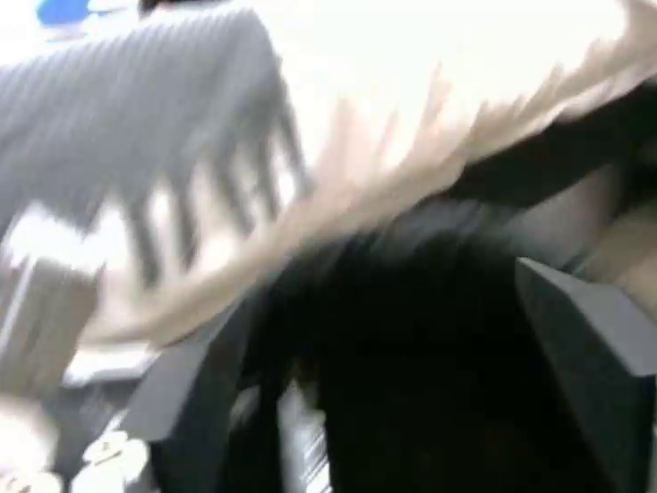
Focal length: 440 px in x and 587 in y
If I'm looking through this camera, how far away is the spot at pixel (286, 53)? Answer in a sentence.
Seen from the camera, the spot at pixel (286, 53) lies at a depth of 21.0 inches.
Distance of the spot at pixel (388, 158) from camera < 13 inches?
nope
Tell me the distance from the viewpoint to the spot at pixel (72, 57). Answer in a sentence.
The depth of the spot at pixel (72, 57) is 17.7 inches.
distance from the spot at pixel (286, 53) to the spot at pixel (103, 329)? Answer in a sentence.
distance from the spot at pixel (286, 53) to the spot at pixel (103, 329) is roughly 12.0 inches
